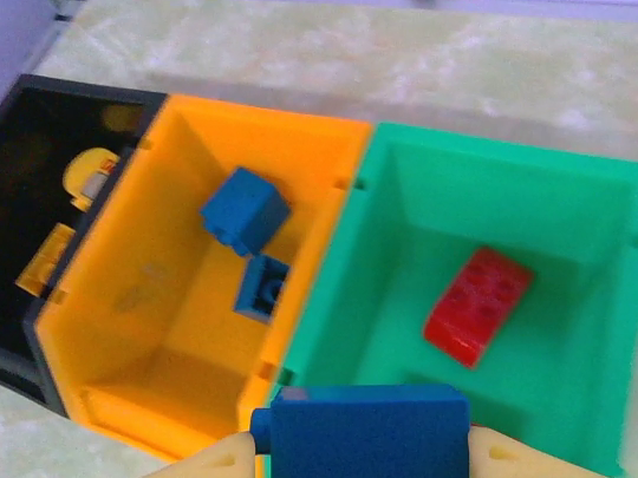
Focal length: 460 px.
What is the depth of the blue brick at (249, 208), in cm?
26.6
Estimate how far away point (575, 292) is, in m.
0.238
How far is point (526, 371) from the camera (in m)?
0.232
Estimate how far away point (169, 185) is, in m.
0.254
